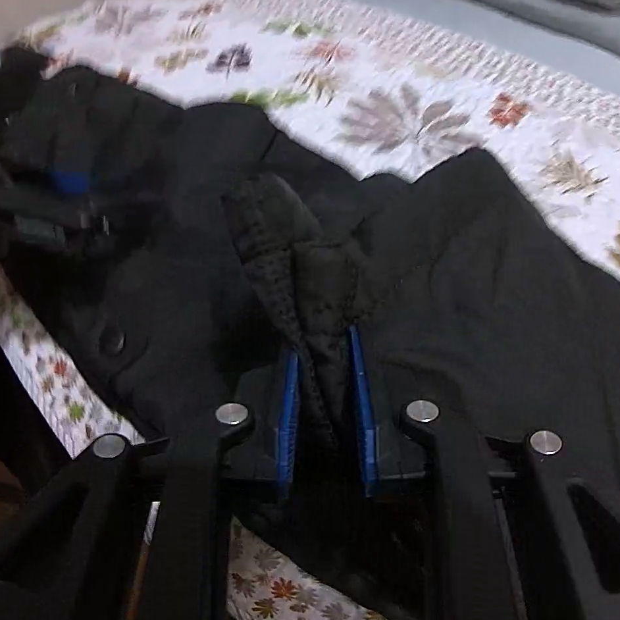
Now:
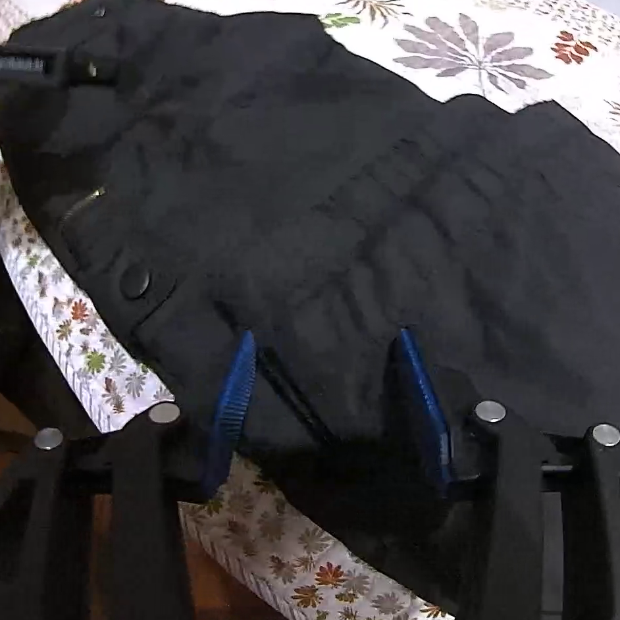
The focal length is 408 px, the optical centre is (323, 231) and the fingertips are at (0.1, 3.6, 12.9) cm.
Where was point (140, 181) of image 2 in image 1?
[114, 259]
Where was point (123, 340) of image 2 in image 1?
[100, 392]
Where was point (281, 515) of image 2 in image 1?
[238, 538]
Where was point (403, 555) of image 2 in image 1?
[349, 565]
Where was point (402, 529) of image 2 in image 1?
[346, 541]
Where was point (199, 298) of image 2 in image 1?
[167, 354]
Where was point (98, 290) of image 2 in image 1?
[78, 348]
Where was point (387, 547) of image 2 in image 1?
[334, 558]
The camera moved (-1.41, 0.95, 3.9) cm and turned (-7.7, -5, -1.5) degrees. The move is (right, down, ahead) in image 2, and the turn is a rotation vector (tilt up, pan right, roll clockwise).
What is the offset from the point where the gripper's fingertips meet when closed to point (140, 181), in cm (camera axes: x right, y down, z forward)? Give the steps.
Match in image 1: (114, 259)
Lens distortion: too large to triangulate
Depth ≈ 21.5 cm
Right of the camera ≈ -10.5 cm
Down from the camera ≈ -2.8 cm
From the fingertips = (right, down, depth) − fingertips = (-10.5, -2.8, 21.5) − (0.1, 3.6, 12.9) = (-10.6, -6.4, 8.6) cm
Between the fingers? no
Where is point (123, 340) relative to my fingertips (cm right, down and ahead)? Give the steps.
Match in image 1: (100, 392)
Lens distortion: too large to triangulate
Depth ≈ 17.7 cm
Right of the camera ≈ -9.8 cm
Down from the camera ≈ 5.3 cm
From the fingertips = (right, down, depth) − fingertips = (-9.8, 5.3, 17.7) − (0.1, 3.6, 12.9) = (-9.9, 1.7, 4.8) cm
Between the fingers? no
